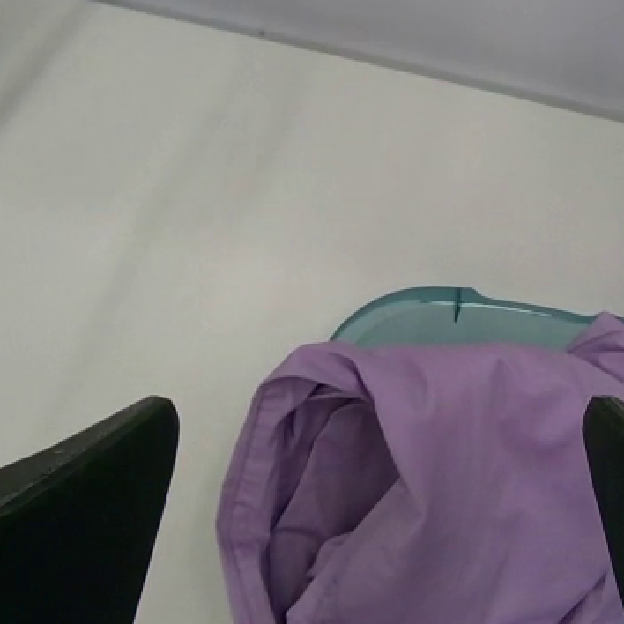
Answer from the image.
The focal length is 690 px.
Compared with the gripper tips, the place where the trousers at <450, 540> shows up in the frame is lower.
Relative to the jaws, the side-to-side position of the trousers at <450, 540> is 2.6 cm right.
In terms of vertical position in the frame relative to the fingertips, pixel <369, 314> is further up.
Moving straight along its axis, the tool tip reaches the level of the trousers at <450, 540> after 3.3 cm.
